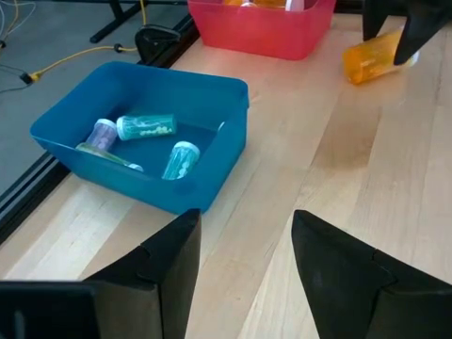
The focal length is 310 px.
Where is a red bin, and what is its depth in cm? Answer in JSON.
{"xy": [265, 27], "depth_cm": 39.7}
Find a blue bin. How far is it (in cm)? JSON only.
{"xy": [217, 165], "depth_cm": 26.4}
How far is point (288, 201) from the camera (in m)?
0.271
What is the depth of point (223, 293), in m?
0.229
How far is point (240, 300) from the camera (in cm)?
22.3
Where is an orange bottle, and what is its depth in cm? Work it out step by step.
Pixel: (372, 57)
Opposite edges: (370, 39), (383, 74)
Size in the image = sqrt((383 - 370)**2 + (74 - 39)**2) = 37 px
True size ~ 4.2 cm
Depth = focal length * true size / size in the image = 310 * 4.2 / 37 = 35.2 cm
